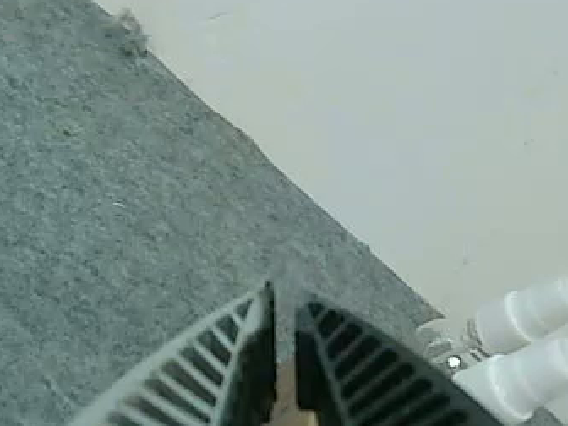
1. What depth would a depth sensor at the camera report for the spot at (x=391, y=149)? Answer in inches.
19.2 in
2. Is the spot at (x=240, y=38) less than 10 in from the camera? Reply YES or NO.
NO
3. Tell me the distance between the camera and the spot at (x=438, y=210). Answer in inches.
19.3 in
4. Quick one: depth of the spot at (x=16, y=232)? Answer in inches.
11.8 in
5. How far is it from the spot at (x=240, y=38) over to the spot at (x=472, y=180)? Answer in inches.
6.9 in
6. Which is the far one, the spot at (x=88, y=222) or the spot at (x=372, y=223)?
the spot at (x=372, y=223)
